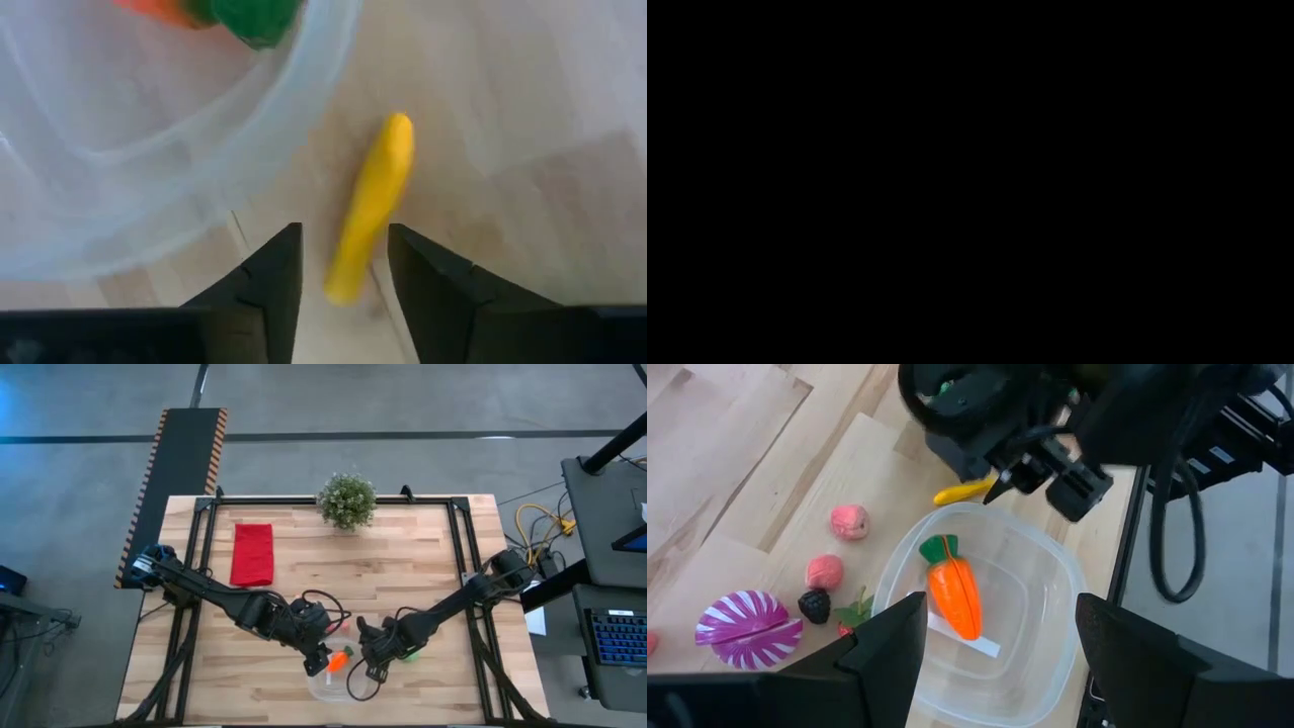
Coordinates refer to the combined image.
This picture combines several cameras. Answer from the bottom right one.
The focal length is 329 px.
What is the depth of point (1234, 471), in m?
0.54
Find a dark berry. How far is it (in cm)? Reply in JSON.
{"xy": [814, 605], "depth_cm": 24.8}
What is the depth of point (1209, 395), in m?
0.14
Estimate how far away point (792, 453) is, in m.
0.28
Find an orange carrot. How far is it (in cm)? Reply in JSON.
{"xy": [956, 596], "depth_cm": 26.6}
